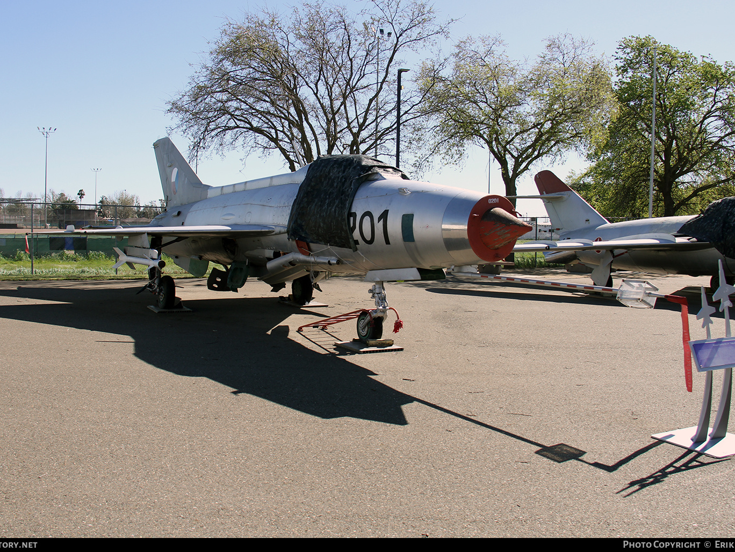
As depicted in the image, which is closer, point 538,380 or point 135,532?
point 135,532

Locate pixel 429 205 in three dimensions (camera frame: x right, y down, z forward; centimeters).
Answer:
(77, -87, 677)

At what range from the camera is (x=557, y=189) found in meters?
19.7

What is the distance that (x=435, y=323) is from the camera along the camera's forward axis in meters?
10.6

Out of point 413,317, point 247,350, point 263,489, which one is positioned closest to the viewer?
point 263,489

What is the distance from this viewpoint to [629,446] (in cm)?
437

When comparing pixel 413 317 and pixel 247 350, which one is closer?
pixel 247 350

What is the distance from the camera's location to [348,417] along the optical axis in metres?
4.96

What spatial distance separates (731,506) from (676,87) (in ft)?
128

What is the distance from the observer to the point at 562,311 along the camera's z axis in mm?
12619

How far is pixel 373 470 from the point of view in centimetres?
382

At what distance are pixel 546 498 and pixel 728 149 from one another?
38.5 meters

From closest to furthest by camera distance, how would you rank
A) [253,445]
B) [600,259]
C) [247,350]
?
[253,445] < [247,350] < [600,259]

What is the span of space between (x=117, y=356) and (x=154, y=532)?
4.79 m

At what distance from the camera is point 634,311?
12615 millimetres

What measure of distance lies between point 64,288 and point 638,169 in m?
35.6

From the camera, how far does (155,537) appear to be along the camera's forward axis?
9.44 feet

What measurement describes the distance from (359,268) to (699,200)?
39624 mm

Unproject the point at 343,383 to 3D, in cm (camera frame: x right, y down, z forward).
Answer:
(-28, 121, 612)

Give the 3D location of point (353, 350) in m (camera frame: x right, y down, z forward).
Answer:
(-0.20, 1.09, 7.91)

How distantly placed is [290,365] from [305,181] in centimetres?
339

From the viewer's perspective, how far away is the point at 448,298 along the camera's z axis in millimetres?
14747

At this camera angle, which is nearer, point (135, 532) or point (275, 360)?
point (135, 532)
